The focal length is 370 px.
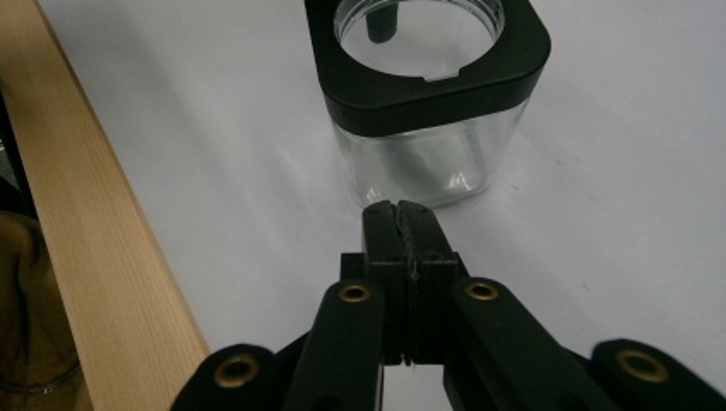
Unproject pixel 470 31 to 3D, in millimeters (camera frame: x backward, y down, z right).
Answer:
(-233, -109, 68)

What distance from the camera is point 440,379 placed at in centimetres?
15.0

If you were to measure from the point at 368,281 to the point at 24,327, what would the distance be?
0.224 meters

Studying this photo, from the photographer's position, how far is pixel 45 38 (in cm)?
26.1

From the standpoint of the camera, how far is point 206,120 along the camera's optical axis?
21.8 cm

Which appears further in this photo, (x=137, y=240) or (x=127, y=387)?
(x=137, y=240)

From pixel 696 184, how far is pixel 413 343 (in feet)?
0.608

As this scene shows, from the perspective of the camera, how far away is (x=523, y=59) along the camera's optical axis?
110 mm

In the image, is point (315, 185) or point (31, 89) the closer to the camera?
point (315, 185)

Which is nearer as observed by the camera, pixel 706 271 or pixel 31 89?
pixel 706 271

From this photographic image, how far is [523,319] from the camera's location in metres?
0.061

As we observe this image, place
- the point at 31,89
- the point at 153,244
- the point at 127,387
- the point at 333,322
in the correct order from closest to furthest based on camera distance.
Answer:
1. the point at 333,322
2. the point at 127,387
3. the point at 153,244
4. the point at 31,89

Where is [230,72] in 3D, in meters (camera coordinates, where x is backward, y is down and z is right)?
(-0.233, -0.083, -0.083)

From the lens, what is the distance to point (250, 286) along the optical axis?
0.568ft

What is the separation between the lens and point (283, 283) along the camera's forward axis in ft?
0.566

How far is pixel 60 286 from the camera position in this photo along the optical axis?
0.182 metres

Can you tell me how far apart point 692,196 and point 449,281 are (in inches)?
6.82

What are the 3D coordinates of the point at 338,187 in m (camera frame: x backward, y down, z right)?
(-0.192, -0.009, -0.012)

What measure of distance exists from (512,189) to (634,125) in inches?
3.04

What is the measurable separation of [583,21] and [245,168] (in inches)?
8.77

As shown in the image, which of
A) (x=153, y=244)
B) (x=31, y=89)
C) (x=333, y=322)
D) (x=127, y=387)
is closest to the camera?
(x=333, y=322)

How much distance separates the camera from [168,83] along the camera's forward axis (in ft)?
0.765

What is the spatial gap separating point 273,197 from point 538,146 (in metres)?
0.141
